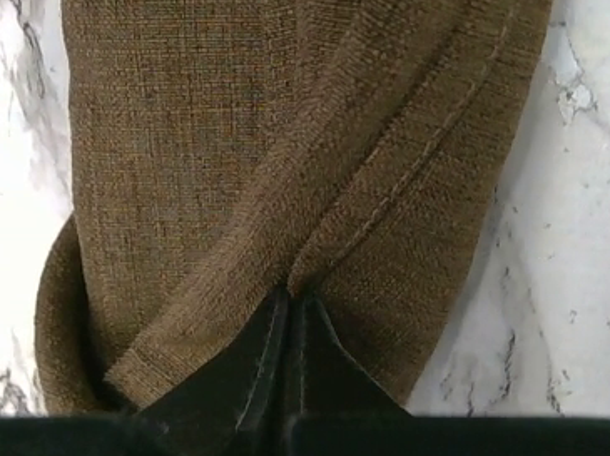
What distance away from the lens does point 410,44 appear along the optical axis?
122mm

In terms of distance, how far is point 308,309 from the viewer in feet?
0.429

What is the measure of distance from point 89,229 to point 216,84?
0.053 metres

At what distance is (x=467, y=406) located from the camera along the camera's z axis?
0.157m

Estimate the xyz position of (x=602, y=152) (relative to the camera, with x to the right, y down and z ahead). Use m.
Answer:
(0.060, -0.015, 0.131)

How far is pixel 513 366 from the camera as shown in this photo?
0.150m

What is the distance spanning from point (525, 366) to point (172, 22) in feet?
0.367

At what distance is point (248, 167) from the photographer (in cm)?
15.2

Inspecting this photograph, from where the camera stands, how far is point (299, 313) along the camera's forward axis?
13.1 centimetres

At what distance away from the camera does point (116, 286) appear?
0.559 ft

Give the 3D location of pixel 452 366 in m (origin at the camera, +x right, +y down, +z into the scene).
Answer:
(0.035, 0.033, 0.156)

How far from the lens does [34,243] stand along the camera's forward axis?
0.208 m

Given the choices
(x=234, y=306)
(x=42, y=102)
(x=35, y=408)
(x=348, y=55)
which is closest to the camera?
(x=348, y=55)

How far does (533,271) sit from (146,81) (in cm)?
9.8

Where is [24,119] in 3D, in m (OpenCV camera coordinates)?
(-0.084, -0.032, 0.197)

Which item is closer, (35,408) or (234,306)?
(234,306)

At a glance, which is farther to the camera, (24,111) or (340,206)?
(24,111)

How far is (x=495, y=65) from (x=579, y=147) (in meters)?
0.027

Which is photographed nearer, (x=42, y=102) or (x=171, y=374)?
(x=171, y=374)

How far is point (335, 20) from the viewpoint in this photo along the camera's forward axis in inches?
5.26

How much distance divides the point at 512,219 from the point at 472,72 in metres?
0.037

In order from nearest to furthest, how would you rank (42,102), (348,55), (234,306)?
(348,55) → (234,306) → (42,102)

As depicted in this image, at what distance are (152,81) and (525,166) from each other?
8.6cm
